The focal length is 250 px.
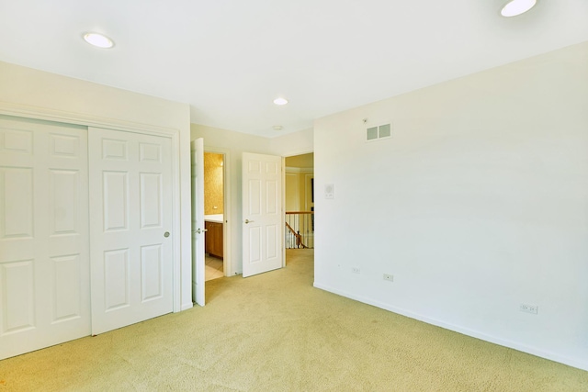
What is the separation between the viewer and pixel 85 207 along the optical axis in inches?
98.3

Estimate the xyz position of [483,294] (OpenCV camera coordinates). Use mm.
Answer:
(1810, 938, 2396)

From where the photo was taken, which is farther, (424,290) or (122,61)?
(424,290)

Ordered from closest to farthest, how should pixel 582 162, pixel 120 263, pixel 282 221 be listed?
pixel 582 162
pixel 120 263
pixel 282 221

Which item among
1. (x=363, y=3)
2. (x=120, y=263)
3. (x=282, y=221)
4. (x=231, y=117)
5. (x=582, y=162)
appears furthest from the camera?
(x=282, y=221)

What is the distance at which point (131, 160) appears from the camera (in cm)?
273

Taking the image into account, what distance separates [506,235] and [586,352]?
1.00 meters

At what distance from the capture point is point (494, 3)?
1525 millimetres

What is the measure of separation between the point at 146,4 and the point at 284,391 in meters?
2.66

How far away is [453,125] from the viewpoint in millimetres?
2555

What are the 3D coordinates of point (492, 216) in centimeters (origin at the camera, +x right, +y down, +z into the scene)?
(186, 19, 235)

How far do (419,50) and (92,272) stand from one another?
3632mm

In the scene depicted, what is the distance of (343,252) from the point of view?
349cm

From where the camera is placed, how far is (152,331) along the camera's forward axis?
2580mm

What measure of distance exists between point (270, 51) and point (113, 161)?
1.98 meters

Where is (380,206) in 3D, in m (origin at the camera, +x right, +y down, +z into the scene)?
(1.07, 0.12, 3.09)

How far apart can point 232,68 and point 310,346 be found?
104 inches

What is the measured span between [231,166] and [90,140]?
6.86 feet

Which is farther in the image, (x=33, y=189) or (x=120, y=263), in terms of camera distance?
(x=120, y=263)

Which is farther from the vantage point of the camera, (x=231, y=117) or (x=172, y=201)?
(x=231, y=117)

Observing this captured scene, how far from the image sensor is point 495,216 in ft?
7.66

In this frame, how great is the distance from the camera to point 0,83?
82.5 inches

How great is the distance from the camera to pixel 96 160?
2.54m
